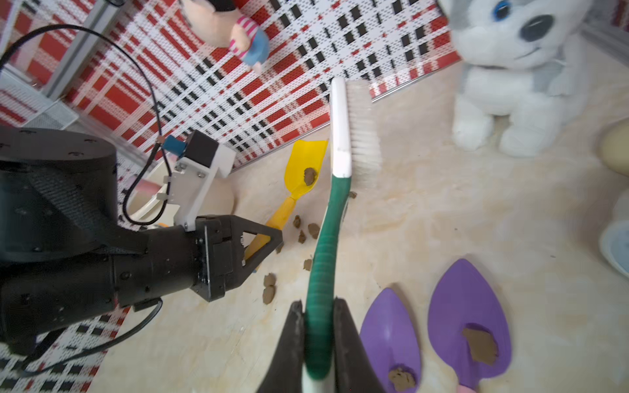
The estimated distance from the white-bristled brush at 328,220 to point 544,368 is 249 mm.
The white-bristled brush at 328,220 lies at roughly 105 mm from the camera.
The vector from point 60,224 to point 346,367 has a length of 174 mm.
